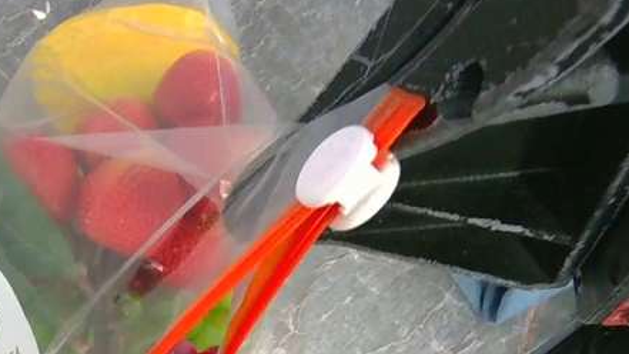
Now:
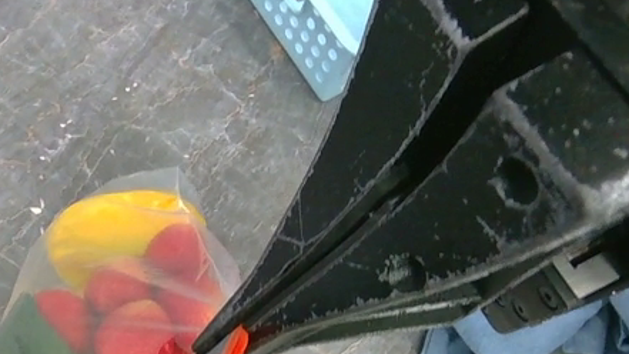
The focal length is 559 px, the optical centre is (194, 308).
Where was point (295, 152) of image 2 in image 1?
[356, 0]
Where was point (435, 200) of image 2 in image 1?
moved
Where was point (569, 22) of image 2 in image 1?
moved
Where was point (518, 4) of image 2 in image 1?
out of view
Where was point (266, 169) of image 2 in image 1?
[318, 15]
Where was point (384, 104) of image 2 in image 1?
moved
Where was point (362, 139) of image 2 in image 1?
moved
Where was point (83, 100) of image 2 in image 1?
out of view
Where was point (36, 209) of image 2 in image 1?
[40, 12]
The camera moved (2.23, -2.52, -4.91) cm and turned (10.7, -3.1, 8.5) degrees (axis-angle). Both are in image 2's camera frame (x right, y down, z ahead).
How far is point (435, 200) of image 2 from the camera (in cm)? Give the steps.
Match in image 1: it moved, so can't triangulate
Depth by eye: about 9.7 cm
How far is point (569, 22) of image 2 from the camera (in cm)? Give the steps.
Match in image 1: it moved, so can't triangulate
Depth by eye: about 7.3 cm
